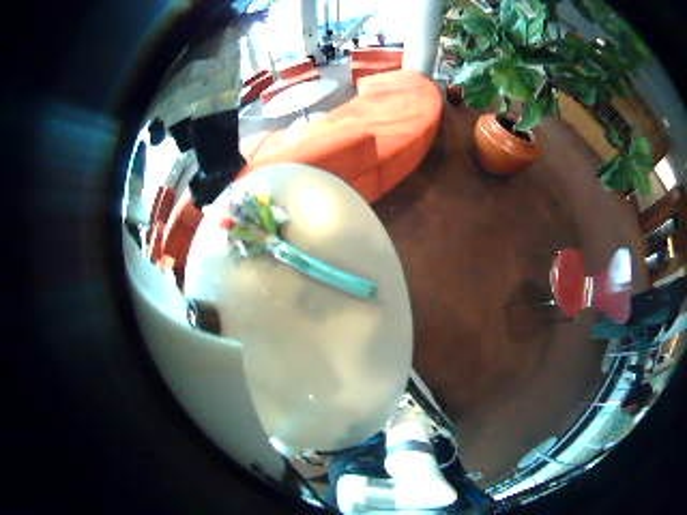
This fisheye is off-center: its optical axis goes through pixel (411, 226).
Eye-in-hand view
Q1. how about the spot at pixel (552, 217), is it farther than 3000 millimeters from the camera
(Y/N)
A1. N.

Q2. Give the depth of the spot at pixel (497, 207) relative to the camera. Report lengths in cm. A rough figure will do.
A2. 141

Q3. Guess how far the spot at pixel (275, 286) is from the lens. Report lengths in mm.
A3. 297

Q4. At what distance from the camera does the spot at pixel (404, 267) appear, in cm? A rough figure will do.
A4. 112

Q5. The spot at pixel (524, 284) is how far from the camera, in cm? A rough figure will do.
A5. 114

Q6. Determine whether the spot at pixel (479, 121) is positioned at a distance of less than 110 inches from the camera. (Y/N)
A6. Y.

